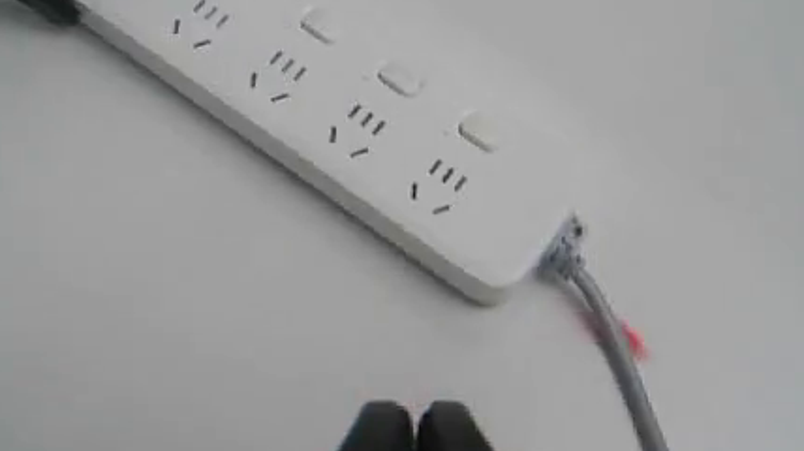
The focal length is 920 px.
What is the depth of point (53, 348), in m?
0.373
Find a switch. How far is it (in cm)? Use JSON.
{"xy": [397, 76], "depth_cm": 39.7}
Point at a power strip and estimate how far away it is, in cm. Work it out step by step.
Position in the image: (417, 160)
Opposite edges: (268, 153), (354, 32)
Apparent size = sqrt((354 - 268)^2 + (153 - 32)^2) = 148 px
Physical size ≈ 6.6 cm
Distance from the camera = focal length * physical size / apparent size = 920 * 6.6 / 148 = 41.0 cm
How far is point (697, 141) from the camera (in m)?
0.421
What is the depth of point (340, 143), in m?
0.384
